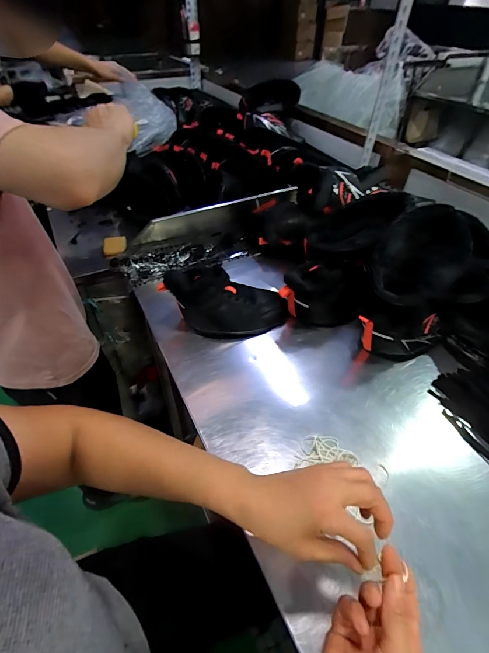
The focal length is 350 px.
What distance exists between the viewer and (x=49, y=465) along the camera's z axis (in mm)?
345

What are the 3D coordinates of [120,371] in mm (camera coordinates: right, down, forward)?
(-348, 125, 973)

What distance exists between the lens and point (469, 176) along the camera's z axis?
0.77 m

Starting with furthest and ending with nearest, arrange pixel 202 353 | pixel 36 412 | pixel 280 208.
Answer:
pixel 280 208 → pixel 202 353 → pixel 36 412

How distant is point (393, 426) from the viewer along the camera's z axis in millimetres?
523

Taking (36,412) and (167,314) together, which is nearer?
(36,412)

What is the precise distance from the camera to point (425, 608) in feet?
1.23

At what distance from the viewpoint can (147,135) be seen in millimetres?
1156

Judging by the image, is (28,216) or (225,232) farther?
(225,232)

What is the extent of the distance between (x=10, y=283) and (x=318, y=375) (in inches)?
20.80

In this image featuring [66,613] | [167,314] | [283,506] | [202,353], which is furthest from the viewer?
[167,314]

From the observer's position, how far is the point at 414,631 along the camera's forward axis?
296 millimetres

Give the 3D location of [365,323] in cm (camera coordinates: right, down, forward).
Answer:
(19.9, -0.4, 57.0)

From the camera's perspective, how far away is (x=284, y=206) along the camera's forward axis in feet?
2.67

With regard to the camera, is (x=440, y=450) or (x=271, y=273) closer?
(x=440, y=450)

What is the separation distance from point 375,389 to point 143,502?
0.97 metres

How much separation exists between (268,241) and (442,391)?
501 millimetres

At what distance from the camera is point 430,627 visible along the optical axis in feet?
1.19

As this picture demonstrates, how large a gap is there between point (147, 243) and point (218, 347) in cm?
31.8

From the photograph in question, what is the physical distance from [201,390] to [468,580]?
41.0 centimetres

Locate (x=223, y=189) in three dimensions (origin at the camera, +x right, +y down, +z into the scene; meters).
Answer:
(-0.054, -0.344, 0.871)

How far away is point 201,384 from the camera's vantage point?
0.57m

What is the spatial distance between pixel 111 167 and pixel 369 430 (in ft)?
1.63
